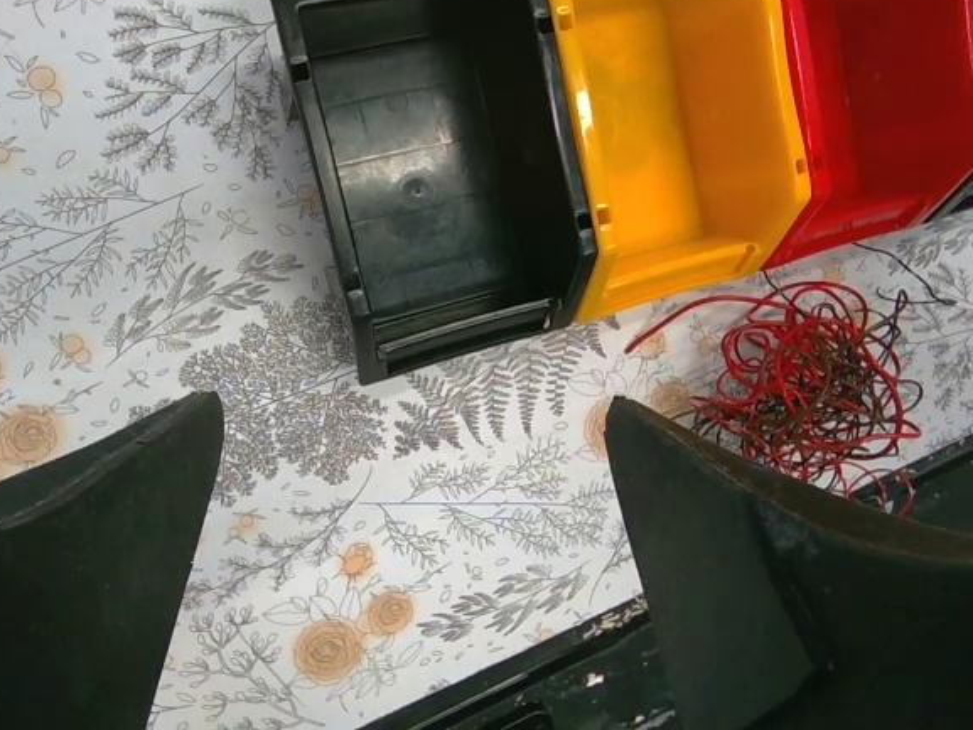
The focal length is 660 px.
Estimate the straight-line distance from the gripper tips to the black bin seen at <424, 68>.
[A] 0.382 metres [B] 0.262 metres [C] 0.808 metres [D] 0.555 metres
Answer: B
